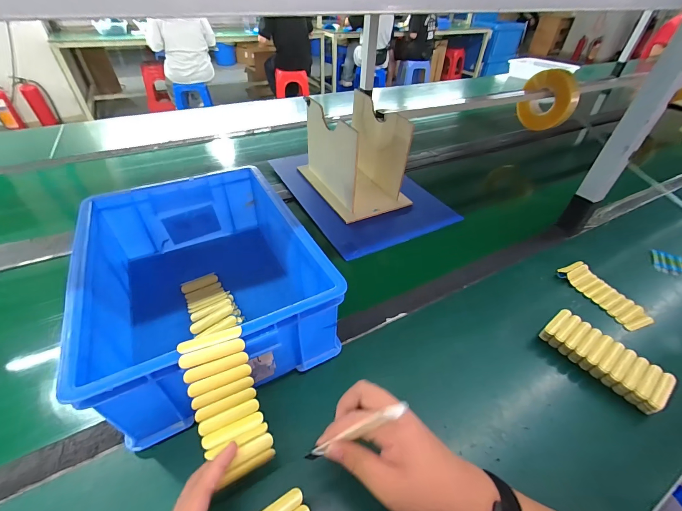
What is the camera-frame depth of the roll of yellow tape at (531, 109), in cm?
104.1
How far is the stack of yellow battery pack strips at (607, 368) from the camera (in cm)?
47.1
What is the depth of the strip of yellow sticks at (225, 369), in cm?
42.6
